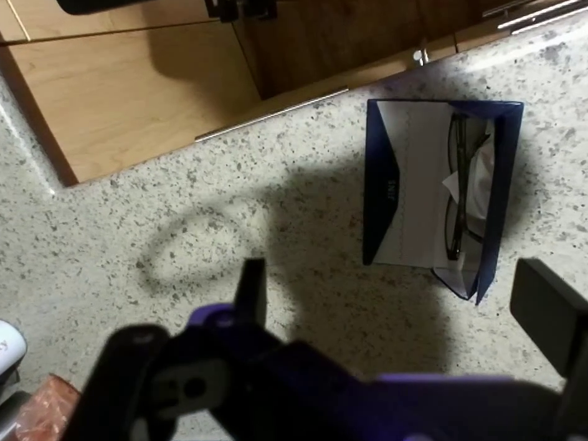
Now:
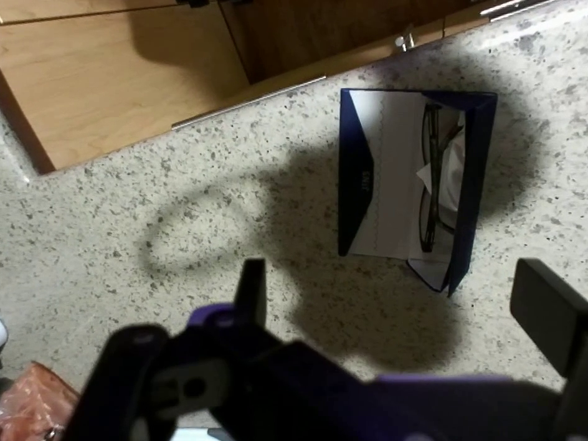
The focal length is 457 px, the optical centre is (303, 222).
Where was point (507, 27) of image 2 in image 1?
[533, 38]
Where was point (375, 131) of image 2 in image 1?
[401, 140]
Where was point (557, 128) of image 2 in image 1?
[582, 135]
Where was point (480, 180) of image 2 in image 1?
[506, 188]
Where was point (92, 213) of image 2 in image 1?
[116, 225]
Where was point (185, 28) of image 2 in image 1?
[200, 45]
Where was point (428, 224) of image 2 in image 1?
[455, 232]
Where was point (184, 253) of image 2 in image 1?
[207, 264]
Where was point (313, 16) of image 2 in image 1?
[324, 33]
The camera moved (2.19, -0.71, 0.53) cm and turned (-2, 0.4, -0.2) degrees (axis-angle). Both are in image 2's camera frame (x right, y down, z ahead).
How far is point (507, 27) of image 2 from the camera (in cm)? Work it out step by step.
Same point in image 1: (533, 38)
Lens distortion: small
Without the rotation = (533, 38) rotated by (2, -0.4, 0.2) degrees = (533, 21)
Parallax in x = 533 - 507 = 26 px
Pixels from centre = 533 - 303 = 230 px
Depth = (focal length × move right - pixels from centre × move ahead) / parallax = (457 × 2.19 - 230 × 0.53) / 26 = (1000.83 - 121.9) / 26 = 878.93 / 26 = 33.8 cm
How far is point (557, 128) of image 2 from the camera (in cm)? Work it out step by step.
Same point in image 1: (582, 135)
Lens distortion: small
Without the rotation = (582, 135) rotated by (2, -0.4, 0.2) degrees = (580, 120)
Parallax in x = 580 - 557 = 23 px
Pixels from centre = 580 - 303 = 277 px
Depth = (focal length × move right - pixels from centre × move ahead) / parallax = (457 × 2.19 - 277 × 0.53) / 23 = (1000.83 - 146.81) / 23 = 854.02 / 23 = 37.1 cm
